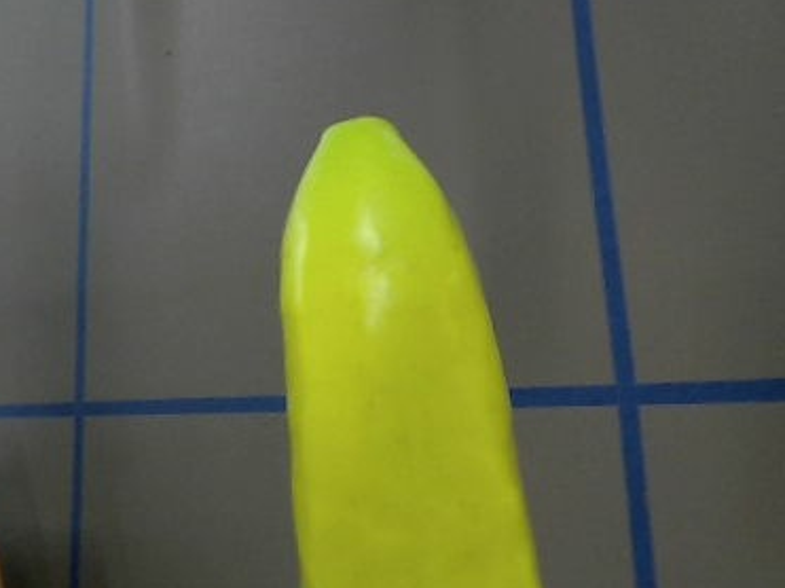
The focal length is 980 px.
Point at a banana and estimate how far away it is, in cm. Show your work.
Position in the image: (422, 586)
Endpoints: (290, 423), (507, 403)
Span in pixels = sqrt((507 - 290)^2 + (423 - 403)^2) = 218 px
True span ≈ 3.2 cm
Depth = focal length * true span / span in pixels = 980 * 3.2 / 218 = 14.4 cm
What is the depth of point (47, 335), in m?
0.729
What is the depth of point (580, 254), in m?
0.491
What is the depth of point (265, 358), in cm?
60.1
